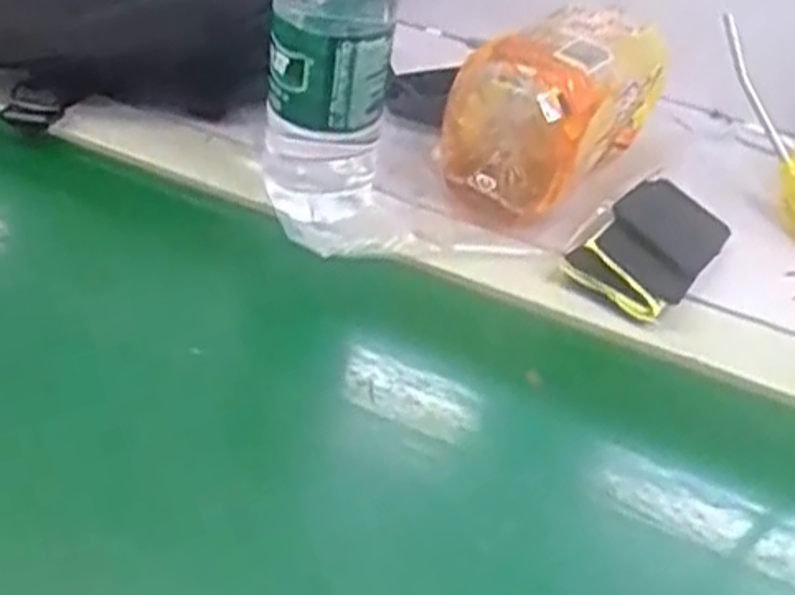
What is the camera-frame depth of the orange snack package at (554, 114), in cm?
57.1
